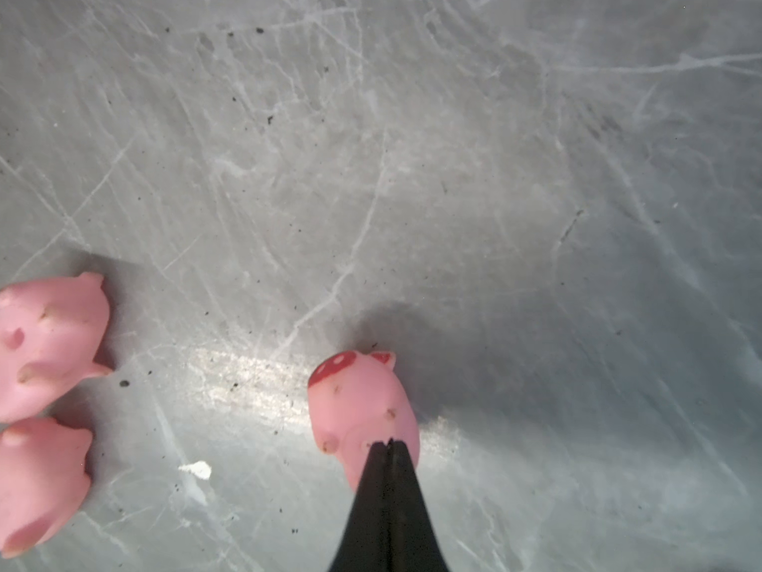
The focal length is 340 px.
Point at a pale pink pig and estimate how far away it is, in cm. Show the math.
Location: (28, 360)
Opposite edges: (27, 282), (46, 405)
Apparent size = √((46 - 27)² + (405 - 282)²) = 124 px
Physical size ≈ 4.0 cm
Distance from the camera = focal length · physical size / apparent size = 340 · 4.0 / 124 = 11.0 cm
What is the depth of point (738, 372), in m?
0.121
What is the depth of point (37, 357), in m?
0.110
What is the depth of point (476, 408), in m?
0.128
